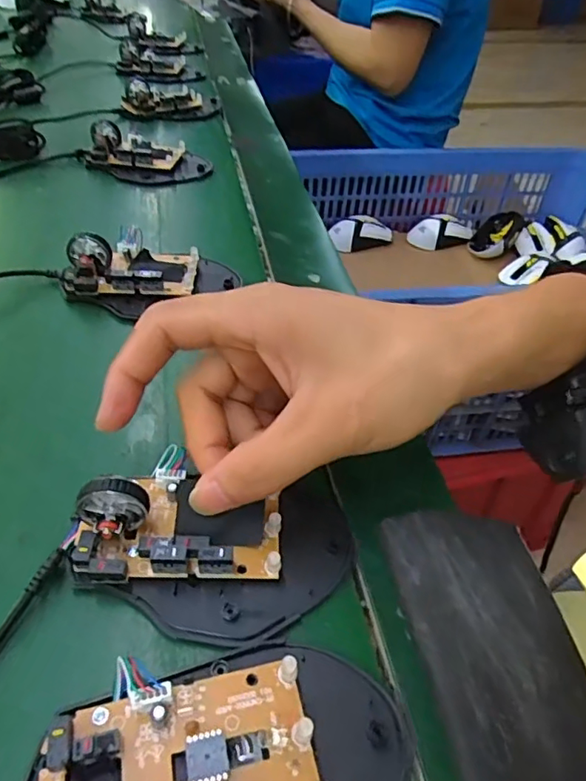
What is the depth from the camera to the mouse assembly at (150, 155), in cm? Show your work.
Opposite edges: (90, 132), (213, 172)
Physical span across the view ≈ 11.1 cm
Span in the image = √((213 - 90)² + (172 - 132)²) = 129 px
Focal length ≈ 560 px
Depth = focal length · physical span / span in the image = 560 · 11.1 / 129 = 48.2 cm
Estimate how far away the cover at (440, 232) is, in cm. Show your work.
Opposite edges: (406, 241), (470, 226)
Physical span across the view ≈ 11.5 cm
Span in the image = √((470 - 406)² + (241 - 226)²) = 66 px
Depth = focal length · physical span / span in the image = 560 · 11.5 / 66 = 97.6 cm
